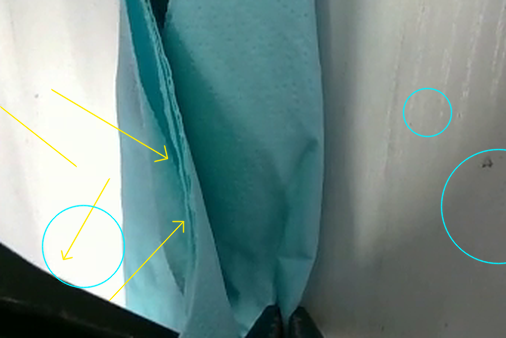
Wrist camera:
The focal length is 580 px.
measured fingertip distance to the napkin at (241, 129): 47 mm
